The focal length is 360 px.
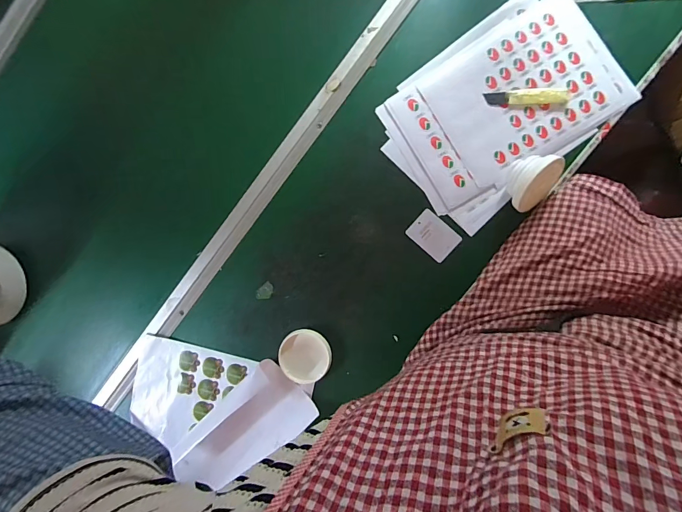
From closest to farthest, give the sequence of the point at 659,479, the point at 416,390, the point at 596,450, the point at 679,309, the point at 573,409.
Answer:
the point at 659,479
the point at 596,450
the point at 573,409
the point at 416,390
the point at 679,309

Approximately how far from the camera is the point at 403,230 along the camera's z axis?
0.544 m

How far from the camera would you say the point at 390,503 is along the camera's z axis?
0.231 m

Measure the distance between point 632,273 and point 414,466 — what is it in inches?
14.73

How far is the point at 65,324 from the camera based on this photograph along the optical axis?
586 millimetres

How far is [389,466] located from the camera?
0.846ft

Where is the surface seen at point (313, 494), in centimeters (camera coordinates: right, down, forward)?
(-1.8, 15.6, 23.7)

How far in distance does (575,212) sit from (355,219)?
298 millimetres

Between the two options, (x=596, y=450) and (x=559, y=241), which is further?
(x=559, y=241)

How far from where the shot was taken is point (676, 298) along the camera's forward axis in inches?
17.89

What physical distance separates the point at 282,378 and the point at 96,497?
1.047 feet

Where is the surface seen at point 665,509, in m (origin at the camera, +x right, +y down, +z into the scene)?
(0.165, 0.129, 0.184)

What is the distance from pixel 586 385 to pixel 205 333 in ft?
1.649

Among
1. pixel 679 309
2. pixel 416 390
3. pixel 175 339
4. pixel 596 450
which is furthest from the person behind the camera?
pixel 175 339

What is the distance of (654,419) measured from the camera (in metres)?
0.225

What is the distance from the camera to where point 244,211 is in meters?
0.574

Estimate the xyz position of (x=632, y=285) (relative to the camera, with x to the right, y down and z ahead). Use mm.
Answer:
(349, 35, 433)

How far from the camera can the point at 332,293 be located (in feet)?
1.834

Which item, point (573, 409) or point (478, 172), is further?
point (478, 172)

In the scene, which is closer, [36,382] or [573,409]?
[573,409]

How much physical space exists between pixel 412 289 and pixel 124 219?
494 millimetres

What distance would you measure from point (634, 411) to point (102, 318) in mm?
691

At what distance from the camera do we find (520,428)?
0.238m
